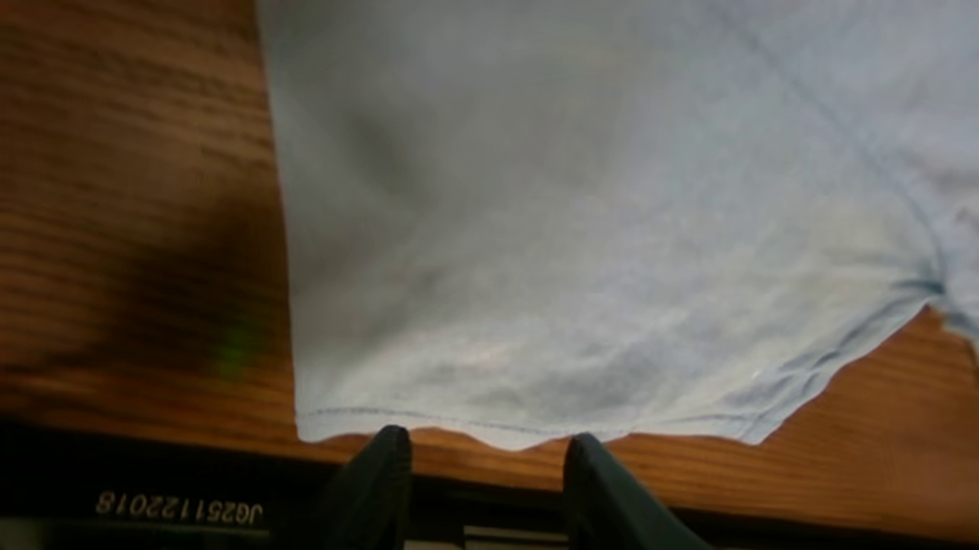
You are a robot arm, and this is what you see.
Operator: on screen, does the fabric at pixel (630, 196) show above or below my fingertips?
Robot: Above.
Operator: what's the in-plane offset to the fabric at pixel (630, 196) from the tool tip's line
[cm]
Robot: Right: 3.6 cm, up: 3.5 cm.
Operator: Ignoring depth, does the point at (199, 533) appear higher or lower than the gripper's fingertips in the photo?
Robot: Lower.
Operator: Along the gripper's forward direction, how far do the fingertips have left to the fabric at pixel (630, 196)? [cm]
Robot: 5.1 cm.
